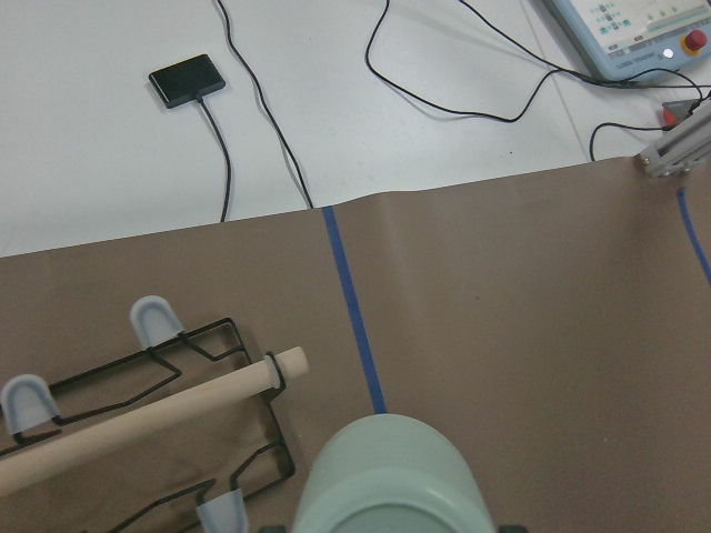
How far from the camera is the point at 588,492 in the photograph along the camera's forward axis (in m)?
0.45

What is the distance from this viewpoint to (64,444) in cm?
21.6

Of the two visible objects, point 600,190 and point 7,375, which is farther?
point 600,190

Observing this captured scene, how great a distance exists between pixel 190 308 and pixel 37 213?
0.23 metres

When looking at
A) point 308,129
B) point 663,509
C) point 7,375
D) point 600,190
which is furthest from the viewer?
point 308,129

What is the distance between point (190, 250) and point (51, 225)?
185 millimetres

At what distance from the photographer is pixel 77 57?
581mm

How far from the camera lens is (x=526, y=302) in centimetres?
49.5

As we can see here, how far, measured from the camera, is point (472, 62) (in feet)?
2.33

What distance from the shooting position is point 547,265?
51.3 cm

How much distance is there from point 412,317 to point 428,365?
4.5 centimetres

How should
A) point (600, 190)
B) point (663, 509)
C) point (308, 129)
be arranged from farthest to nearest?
point (308, 129) → point (600, 190) → point (663, 509)

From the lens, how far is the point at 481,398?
45.6 cm

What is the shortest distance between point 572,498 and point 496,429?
0.09m

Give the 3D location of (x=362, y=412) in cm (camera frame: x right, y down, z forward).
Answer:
(0.6, 12.0, 42.8)

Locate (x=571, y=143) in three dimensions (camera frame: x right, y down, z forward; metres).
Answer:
(0.296, -0.171, 0.707)

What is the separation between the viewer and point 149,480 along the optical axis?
0.38 metres

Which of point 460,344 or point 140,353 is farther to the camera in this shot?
point 460,344

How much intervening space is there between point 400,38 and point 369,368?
1.553 feet

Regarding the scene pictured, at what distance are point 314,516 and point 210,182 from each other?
1.580 ft

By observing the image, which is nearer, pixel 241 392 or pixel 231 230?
pixel 241 392

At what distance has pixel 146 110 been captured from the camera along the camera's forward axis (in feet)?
1.90

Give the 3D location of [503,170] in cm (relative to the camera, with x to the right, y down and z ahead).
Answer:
(19.2, -12.7, 66.8)
